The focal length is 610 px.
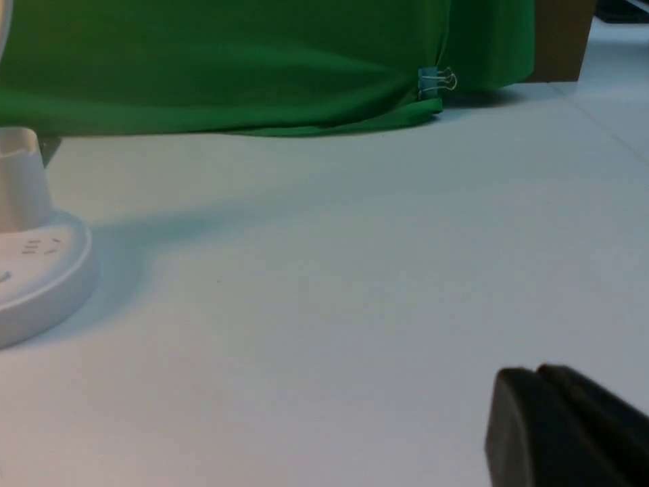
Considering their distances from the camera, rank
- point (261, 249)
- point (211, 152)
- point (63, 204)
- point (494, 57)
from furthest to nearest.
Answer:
point (494, 57), point (211, 152), point (63, 204), point (261, 249)

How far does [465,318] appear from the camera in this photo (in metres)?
0.398

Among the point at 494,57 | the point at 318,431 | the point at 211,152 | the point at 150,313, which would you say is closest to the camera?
the point at 318,431

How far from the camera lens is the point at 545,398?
0.097 m

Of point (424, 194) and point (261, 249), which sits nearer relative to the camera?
point (261, 249)

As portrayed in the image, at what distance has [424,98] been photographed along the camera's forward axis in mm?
713

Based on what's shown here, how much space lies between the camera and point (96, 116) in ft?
2.150

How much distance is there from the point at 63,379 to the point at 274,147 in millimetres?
360

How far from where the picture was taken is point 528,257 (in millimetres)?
464

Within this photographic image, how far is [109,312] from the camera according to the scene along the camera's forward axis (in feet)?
1.312

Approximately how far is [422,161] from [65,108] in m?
0.379

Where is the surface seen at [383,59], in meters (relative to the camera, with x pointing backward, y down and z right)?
(-0.688, -0.205, 0.066)

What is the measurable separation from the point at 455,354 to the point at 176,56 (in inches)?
17.33

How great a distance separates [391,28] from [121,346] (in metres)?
0.466

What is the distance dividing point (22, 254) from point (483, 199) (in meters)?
0.370

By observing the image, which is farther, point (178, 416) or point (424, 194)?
point (424, 194)

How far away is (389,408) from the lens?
329 millimetres

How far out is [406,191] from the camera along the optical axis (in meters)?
0.557

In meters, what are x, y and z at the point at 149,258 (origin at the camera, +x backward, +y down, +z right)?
(-0.457, 0.011, -0.131)

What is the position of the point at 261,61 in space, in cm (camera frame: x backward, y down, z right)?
(-65.3, -19.2, -6.6)

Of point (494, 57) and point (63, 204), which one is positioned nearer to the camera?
point (63, 204)

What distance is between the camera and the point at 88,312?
40.0cm

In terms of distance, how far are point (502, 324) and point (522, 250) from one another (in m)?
0.098
